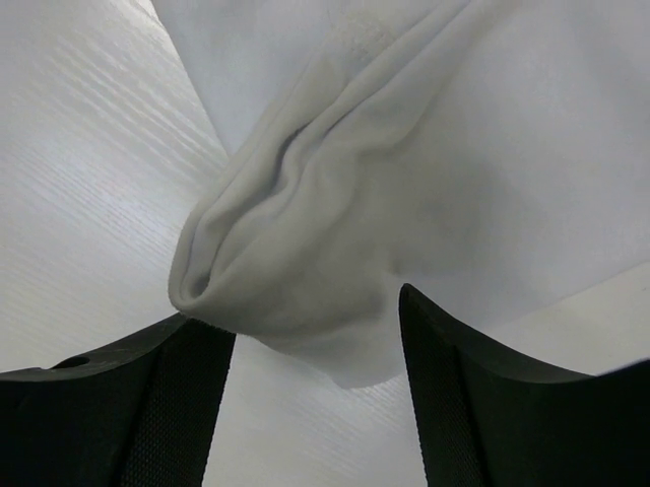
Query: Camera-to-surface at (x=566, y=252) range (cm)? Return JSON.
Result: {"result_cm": 18.4}
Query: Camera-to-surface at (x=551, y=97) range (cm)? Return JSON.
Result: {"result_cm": 15.8}
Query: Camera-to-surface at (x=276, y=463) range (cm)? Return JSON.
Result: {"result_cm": 22.4}
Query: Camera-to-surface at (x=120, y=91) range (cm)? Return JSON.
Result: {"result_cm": 14.8}
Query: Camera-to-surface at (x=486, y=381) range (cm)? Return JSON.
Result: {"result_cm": 6.5}
